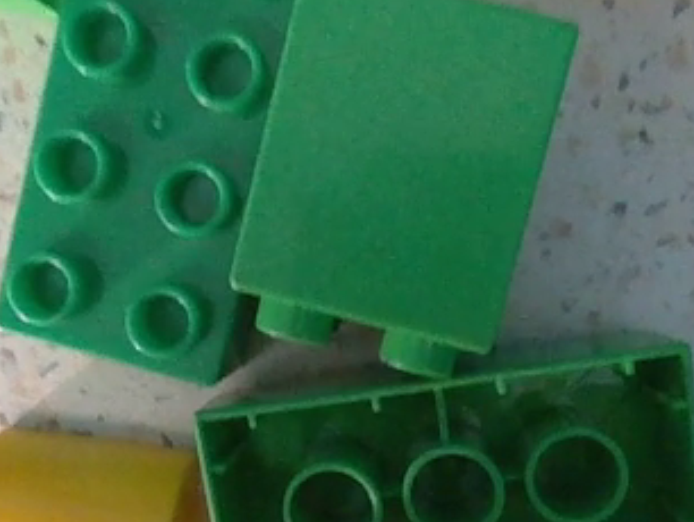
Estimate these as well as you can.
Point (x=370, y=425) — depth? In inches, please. 4.6
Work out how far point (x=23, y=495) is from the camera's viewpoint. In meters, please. 0.124
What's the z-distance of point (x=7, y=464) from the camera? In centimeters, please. 12.8
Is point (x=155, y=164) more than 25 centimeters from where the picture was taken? no
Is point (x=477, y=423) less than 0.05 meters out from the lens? no
